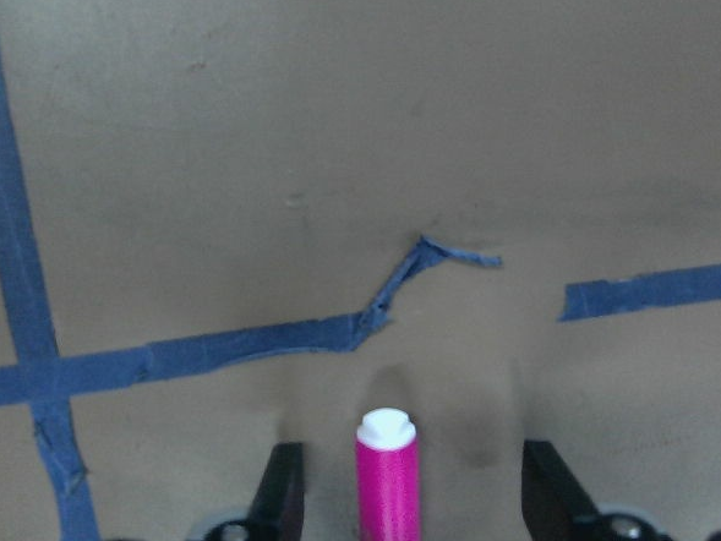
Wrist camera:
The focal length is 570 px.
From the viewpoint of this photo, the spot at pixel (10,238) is 13.7 cm away.
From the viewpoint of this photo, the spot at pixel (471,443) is 15.6 cm away.
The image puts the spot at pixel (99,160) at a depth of 13.7 cm.
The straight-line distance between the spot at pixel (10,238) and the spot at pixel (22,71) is 3.9 cm.
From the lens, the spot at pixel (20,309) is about 14.0 cm away.
